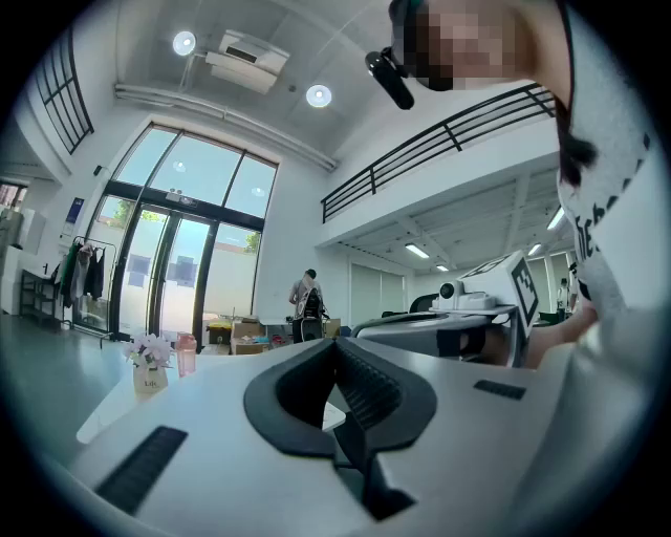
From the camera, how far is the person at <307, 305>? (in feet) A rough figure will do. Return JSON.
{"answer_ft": 7}
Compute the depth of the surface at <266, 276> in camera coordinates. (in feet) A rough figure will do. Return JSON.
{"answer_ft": 9}
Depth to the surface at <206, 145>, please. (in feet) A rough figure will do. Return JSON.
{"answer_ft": 8}
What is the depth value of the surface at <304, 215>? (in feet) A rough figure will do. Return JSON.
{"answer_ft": 12}
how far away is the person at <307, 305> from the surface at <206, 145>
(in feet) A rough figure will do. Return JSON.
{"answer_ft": 14}
